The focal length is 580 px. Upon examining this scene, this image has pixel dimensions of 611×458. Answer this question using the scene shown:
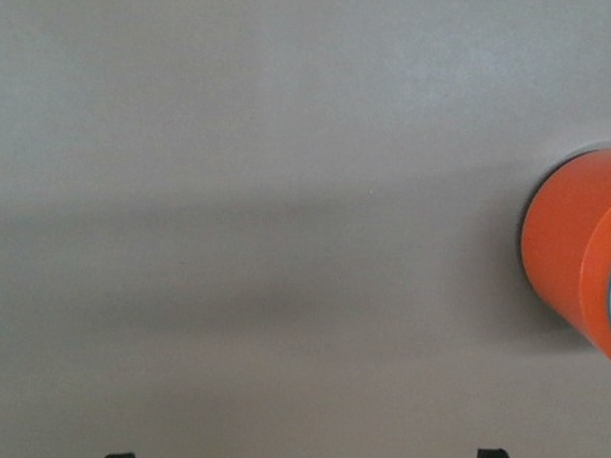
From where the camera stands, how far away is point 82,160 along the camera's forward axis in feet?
2.013

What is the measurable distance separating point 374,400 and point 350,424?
40 mm

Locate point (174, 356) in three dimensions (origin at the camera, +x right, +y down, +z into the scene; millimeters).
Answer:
(-145, 142, 645)

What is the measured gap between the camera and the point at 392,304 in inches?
24.00

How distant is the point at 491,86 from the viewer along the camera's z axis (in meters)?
0.559

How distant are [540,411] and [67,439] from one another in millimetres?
544

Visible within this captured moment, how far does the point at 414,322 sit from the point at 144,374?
307 millimetres

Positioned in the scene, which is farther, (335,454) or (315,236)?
(335,454)

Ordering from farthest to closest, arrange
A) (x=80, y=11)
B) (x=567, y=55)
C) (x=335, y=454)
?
(x=335, y=454) > (x=80, y=11) > (x=567, y=55)

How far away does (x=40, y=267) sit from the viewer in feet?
2.098

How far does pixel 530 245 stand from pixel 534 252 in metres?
0.016

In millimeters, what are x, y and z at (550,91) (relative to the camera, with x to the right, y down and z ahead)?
(242, -136, 554)

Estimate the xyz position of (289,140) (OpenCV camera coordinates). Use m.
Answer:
(-0.015, -0.090, 0.589)

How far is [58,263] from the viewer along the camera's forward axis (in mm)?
637

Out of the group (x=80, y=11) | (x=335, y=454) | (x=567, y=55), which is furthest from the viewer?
(x=335, y=454)

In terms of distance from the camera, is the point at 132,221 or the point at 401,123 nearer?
the point at 401,123

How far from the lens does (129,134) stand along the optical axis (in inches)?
23.76

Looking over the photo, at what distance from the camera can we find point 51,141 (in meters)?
0.613

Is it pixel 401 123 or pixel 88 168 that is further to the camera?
pixel 88 168

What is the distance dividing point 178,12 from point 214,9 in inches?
1.39

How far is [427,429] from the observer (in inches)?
24.87

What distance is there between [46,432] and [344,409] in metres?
0.348

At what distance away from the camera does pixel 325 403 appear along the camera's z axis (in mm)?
638
